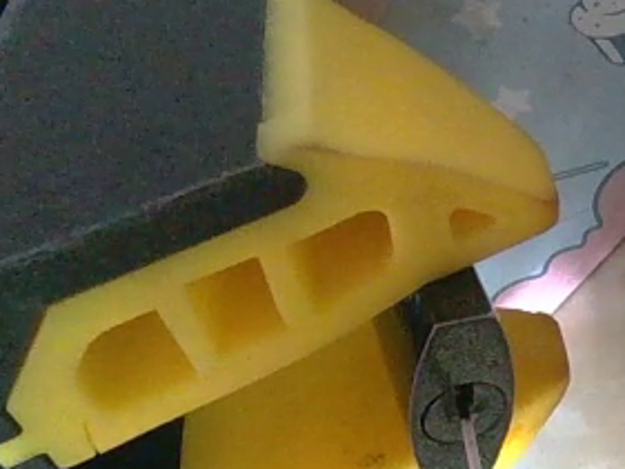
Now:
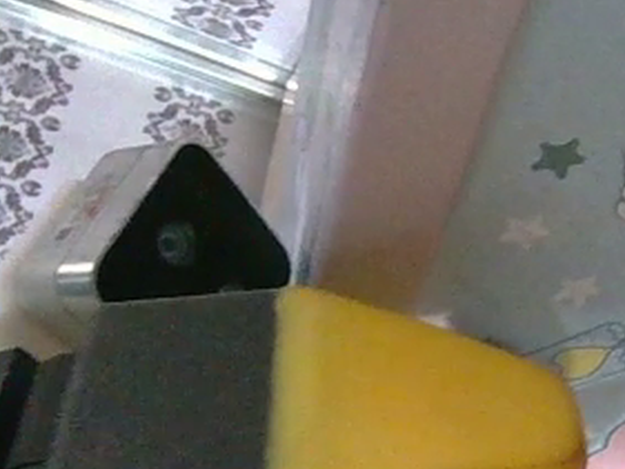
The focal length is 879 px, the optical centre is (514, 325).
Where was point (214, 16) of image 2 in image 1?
out of view
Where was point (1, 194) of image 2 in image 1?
out of view
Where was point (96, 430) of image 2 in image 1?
moved
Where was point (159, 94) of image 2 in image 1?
out of view
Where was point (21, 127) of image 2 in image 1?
out of view
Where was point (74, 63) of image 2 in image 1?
out of view
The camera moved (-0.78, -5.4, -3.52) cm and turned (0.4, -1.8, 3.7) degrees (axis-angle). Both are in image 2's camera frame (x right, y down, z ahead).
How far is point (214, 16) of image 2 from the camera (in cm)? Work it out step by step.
Same point in image 1: out of view, so can't triangulate
Depth ≈ 74.2 cm
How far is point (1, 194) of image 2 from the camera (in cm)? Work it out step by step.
Same point in image 1: out of view, so can't triangulate
Depth ≈ 70.2 cm
